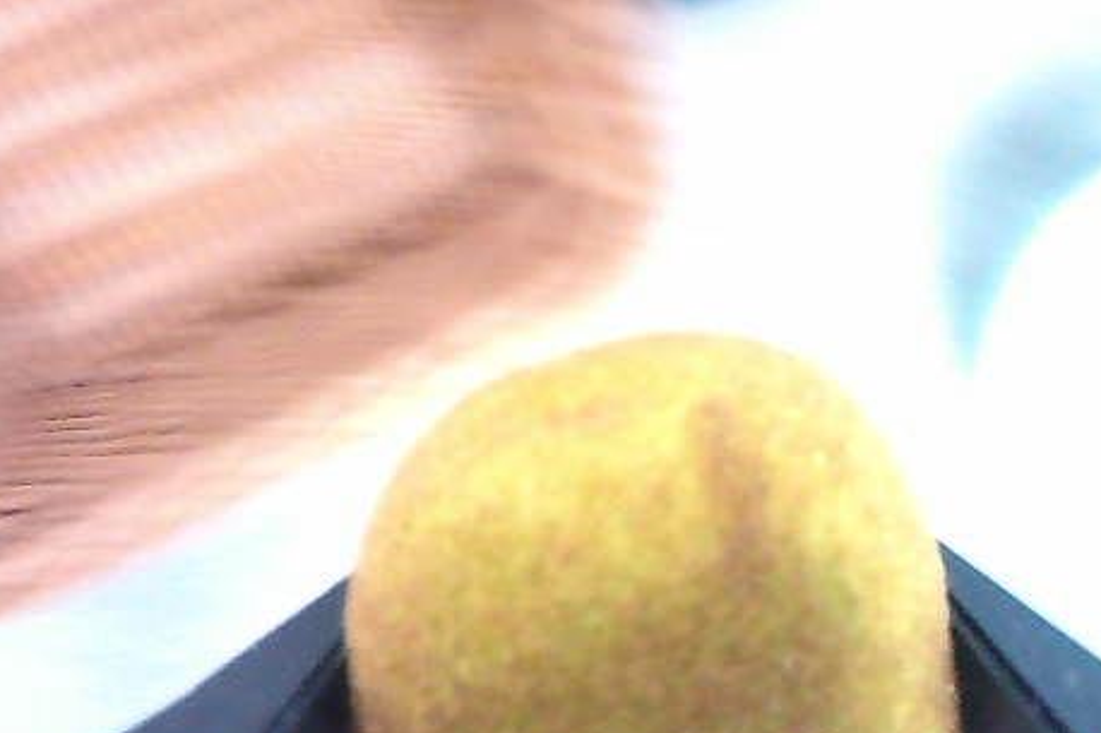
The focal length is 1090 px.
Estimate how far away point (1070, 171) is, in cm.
29.0
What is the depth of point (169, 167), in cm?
26.2
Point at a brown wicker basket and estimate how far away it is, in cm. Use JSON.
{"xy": [265, 116], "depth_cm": 26.1}
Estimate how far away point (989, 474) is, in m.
0.30
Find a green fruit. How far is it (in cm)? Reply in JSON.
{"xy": [650, 650], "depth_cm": 8.2}
